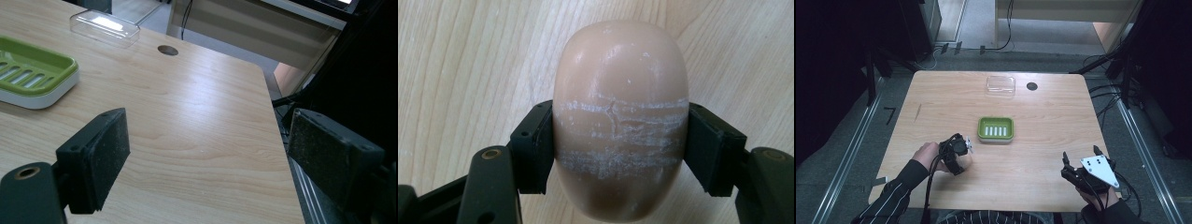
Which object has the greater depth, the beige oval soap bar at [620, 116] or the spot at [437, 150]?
the spot at [437, 150]
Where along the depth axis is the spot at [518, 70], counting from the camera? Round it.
12 centimetres
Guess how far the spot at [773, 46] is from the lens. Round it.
11 centimetres
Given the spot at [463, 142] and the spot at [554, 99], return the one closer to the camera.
the spot at [554, 99]
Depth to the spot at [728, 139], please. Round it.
7 centimetres
